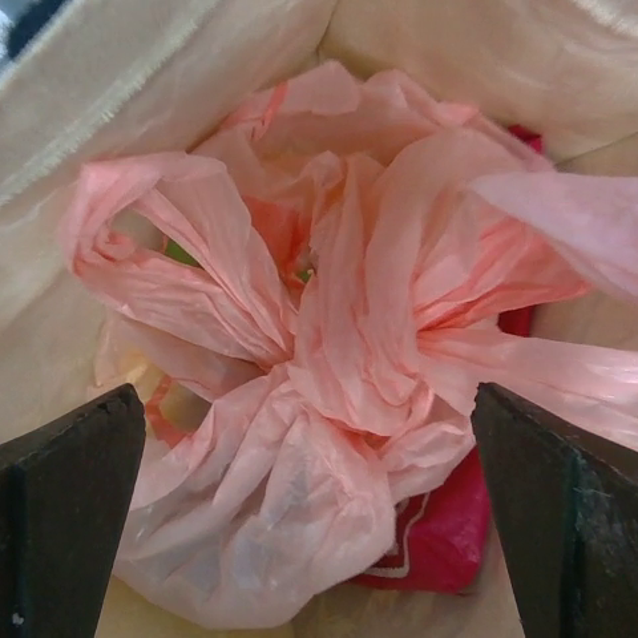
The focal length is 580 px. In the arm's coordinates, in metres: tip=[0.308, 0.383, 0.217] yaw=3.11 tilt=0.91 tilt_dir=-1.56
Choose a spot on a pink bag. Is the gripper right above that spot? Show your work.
Pink bag: pixel (378, 225)
Going straight down, the gripper lands at: (314, 387)
Gap right in the picture: about 0.020 m
Gap up in the picture: about 0.052 m
Picture right, in the arm's axes = (cos(yaw), sin(yaw)) = (cos(3.11), sin(3.11)) = (-1.000, 0.032)
Picture up, in the arm's axes = (-sin(yaw), cos(yaw)) = (-0.032, -1.000)
Move = gap right * picture right + gap up * picture up = 0.020 * (-1.000, 0.032) + 0.052 * (-0.032, -1.000) = (-0.022, -0.051) m
Goal = tip + move = (0.308, 0.383) + (-0.022, -0.051) = (0.286, 0.332) m
Length of the move = sqrt((-0.022)^2 + (-0.051)^2) = 0.056 m
Lined up (within 0.02 m)? 0.056 >= 0.02, so no
